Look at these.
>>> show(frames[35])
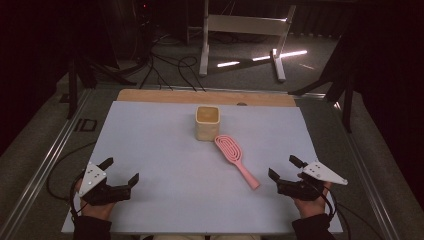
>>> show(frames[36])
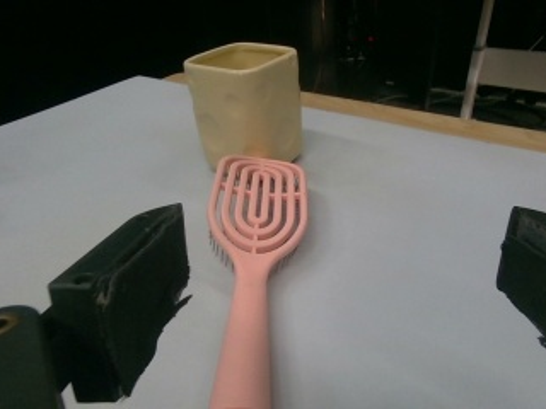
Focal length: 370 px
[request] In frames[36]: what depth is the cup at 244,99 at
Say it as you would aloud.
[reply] Three hundred six millimetres
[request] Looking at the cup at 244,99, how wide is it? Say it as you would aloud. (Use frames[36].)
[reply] Ninety-seven millimetres
